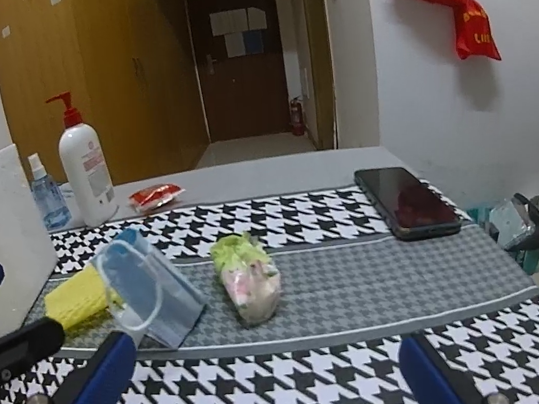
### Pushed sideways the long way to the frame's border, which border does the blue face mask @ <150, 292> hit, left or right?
right

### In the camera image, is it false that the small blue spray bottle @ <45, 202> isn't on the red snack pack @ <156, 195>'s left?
yes

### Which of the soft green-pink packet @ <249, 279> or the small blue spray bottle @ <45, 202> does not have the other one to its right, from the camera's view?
the soft green-pink packet

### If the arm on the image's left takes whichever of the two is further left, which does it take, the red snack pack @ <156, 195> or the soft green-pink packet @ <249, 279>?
the red snack pack

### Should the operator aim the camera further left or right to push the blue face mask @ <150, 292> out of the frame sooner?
right

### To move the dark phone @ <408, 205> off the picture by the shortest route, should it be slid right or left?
right

